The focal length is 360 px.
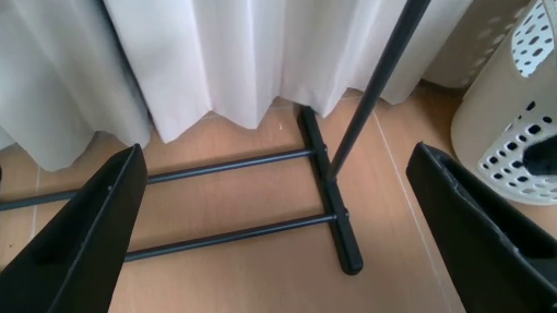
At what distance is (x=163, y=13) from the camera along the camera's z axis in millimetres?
553

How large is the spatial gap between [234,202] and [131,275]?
10.34 inches

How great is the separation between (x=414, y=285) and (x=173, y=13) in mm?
692

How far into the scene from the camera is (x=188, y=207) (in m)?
0.777

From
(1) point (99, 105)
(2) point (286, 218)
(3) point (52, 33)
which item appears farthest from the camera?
(2) point (286, 218)

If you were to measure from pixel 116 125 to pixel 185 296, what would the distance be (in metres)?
0.380

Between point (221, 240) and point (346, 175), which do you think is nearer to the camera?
point (221, 240)

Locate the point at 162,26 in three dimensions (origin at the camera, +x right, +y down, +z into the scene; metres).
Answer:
(-0.186, -0.208, 0.567)

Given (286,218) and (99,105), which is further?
(286,218)

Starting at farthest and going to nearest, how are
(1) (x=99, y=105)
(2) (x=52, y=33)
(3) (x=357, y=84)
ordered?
(3) (x=357, y=84) > (1) (x=99, y=105) > (2) (x=52, y=33)

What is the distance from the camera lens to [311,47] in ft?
2.351

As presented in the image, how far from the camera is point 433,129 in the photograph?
936 mm

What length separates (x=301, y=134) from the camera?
0.889m

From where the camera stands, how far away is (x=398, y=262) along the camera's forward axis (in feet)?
2.504

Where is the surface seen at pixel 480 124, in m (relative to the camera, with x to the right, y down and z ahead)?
(0.425, -0.066, 0.783)

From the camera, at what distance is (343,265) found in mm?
742

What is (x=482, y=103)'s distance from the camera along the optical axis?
2.542 feet

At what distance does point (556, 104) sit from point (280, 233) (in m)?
0.529

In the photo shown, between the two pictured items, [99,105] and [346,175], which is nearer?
[99,105]

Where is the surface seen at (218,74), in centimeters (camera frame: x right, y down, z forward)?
(-12.0, -16.5, 72.0)

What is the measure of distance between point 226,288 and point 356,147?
1.484ft

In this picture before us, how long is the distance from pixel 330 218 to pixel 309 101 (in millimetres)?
282

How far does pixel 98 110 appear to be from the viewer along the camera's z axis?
722 millimetres
